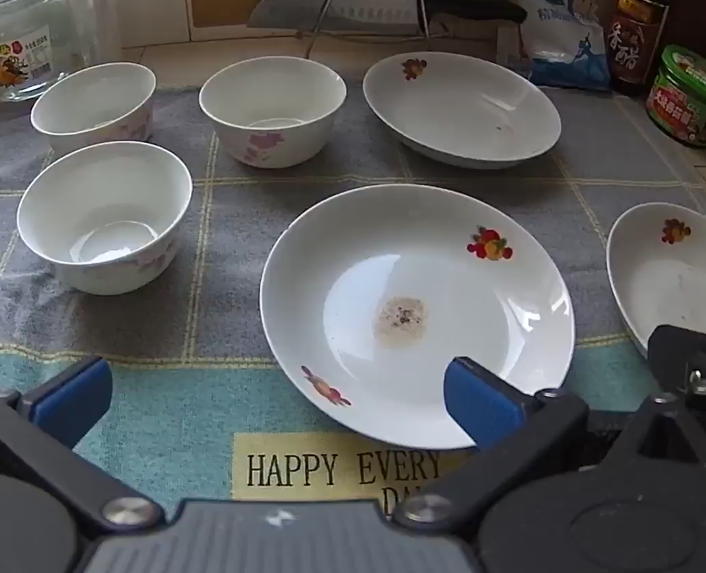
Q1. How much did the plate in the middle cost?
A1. Can't tell from the photo

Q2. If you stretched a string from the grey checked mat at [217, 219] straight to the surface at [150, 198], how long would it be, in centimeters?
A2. 5.1 centimetres

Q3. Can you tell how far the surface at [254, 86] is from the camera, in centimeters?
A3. 40.0 centimetres

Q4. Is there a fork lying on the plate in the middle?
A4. No, there's no fork on it

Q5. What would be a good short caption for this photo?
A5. Bowls and plates on a tablecloth

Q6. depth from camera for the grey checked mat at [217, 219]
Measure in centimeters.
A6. 34.8 centimetres

